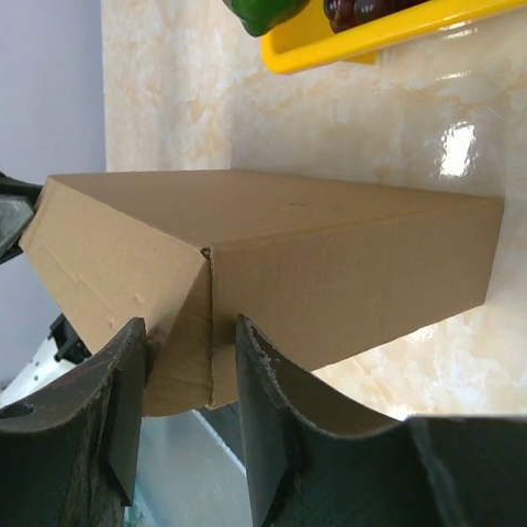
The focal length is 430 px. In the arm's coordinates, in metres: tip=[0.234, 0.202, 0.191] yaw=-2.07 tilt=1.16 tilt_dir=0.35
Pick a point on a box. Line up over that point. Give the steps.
Box: pixel (338, 266)
Going straight down, the gripper lands at: (194, 325)
Offset right in the picture ~ 0.007 m
Offset up in the picture ~ 0.016 m
Picture right, in the arm's axes = (cos(yaw), sin(yaw)) = (cos(-2.07), sin(-2.07)) = (-0.479, -0.878)
Picture up, in the arm's axes = (-sin(yaw), cos(yaw)) = (0.878, -0.479)
Move = offset right * picture right + offset up * picture up = 0.007 * (-0.479, -0.878) + 0.016 * (0.878, -0.479) = (0.011, -0.014) m
Goal = tip + move = (0.234, 0.202) + (0.011, -0.014) = (0.245, 0.188) m
Distance to move = sqrt(0.011**2 + (-0.014)**2) = 0.018 m
Already lined up (within 0.02 m)? 0.018 < 0.02, so yes
